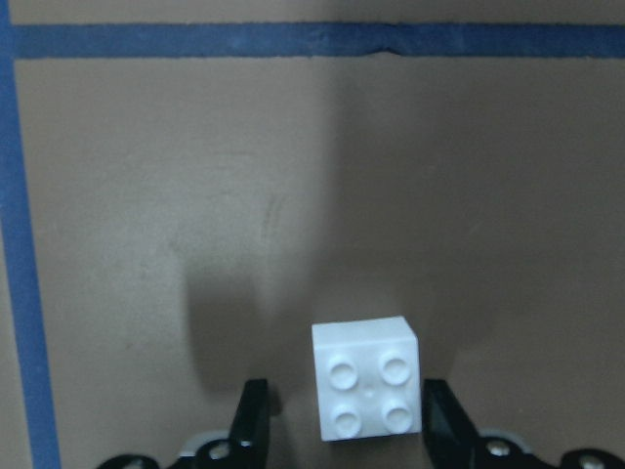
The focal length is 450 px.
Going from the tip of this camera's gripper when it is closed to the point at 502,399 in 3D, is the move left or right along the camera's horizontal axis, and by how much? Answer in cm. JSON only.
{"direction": "right", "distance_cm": 5.4}

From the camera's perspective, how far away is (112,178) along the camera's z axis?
0.471ft

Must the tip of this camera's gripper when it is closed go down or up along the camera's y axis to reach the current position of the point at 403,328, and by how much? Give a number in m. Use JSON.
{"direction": "up", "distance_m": 0.028}

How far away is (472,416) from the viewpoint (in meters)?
0.16

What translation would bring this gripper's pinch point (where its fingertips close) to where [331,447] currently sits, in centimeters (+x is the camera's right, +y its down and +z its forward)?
(-0.7, 1.8, 0.1)

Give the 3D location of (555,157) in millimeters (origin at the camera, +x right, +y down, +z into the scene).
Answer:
(78, -26, 148)

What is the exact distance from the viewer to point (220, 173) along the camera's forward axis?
0.14 meters

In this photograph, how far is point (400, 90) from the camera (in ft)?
0.47

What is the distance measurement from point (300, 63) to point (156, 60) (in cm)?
4.4

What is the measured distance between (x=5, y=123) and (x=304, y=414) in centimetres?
13.6

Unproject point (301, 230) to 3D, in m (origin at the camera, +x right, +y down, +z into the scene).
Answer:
(-0.005, -0.002, 0.149)

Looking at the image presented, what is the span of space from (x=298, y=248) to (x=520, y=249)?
0.07m

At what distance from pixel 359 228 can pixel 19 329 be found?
0.389ft

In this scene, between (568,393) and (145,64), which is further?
(568,393)

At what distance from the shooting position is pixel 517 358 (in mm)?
159

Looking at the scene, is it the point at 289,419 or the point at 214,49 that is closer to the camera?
the point at 214,49

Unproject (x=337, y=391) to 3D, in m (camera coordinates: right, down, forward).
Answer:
(0.007, 0.047, 0.138)

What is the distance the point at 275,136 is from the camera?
14.4 centimetres

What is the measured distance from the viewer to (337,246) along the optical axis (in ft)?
0.49

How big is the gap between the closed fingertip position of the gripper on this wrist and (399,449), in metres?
0.03

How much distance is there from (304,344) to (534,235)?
86 millimetres

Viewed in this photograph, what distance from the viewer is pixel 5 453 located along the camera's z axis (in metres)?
0.16

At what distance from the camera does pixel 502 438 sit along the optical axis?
0.11m

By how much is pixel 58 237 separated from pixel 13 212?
0.02 m
